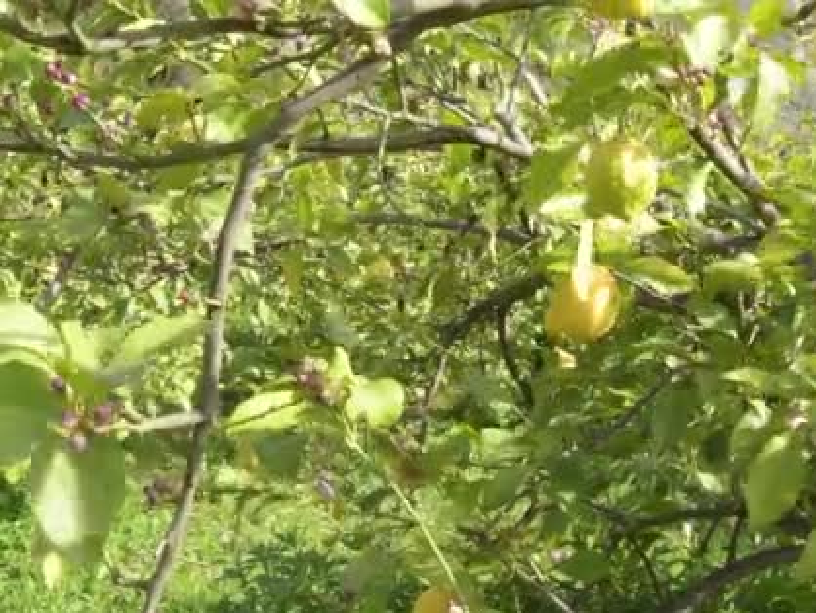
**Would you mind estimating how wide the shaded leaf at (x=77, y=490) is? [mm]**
46 mm

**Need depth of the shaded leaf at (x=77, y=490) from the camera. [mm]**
1199 mm

